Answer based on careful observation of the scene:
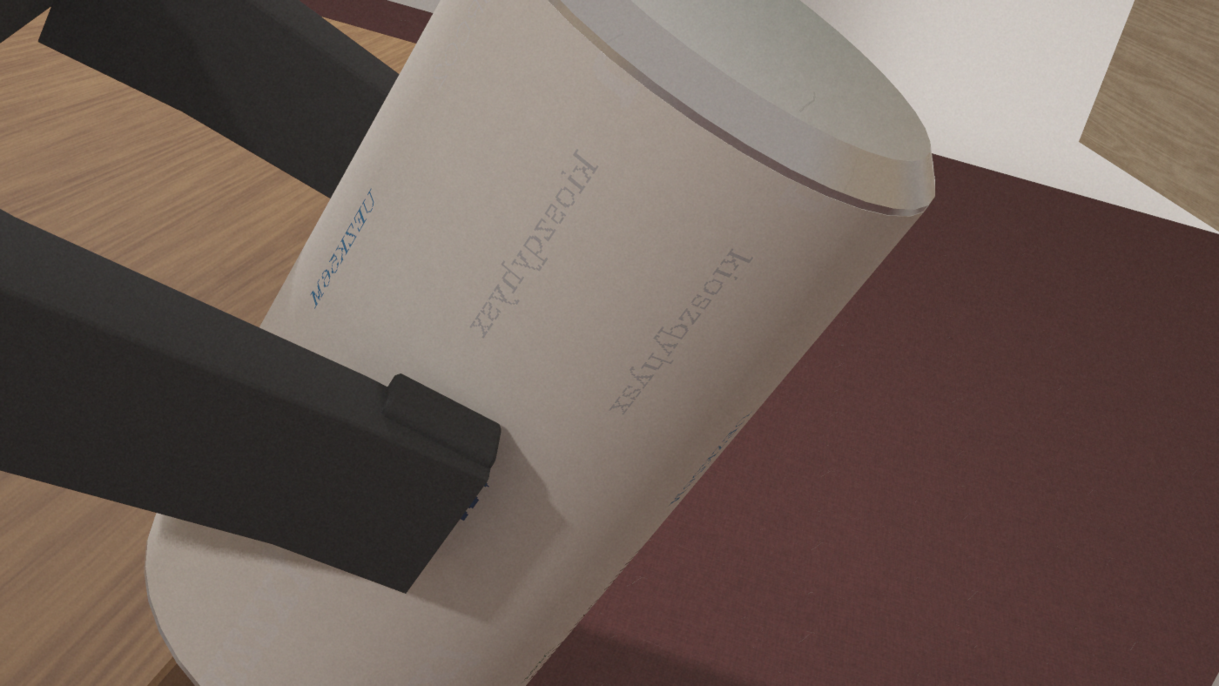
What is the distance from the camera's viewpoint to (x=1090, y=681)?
1.74 metres

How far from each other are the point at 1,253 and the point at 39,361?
0.037 ft

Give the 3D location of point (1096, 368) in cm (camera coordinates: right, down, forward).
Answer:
(110.0, 5.8, 286.5)

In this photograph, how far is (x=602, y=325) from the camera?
5.71 inches

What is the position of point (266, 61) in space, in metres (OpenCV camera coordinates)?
(-0.056, -0.046, 0.206)

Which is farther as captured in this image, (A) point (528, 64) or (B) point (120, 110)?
(B) point (120, 110)

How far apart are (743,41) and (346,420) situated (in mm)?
63

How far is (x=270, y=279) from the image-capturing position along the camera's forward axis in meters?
0.76

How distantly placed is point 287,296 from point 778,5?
78mm

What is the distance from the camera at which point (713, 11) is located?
0.15 meters

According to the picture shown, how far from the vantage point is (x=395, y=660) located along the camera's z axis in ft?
0.57

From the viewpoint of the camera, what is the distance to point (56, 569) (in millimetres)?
485

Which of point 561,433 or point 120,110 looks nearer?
point 561,433

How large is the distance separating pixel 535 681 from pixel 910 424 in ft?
3.68

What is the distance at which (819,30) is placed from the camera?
0.578 feet

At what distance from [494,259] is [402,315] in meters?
0.01

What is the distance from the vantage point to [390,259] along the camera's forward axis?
15.3cm

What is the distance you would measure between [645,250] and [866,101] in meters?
0.04

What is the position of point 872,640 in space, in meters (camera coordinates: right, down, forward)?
(0.353, 0.400, 1.708)

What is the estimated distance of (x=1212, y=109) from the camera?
14.768 ft
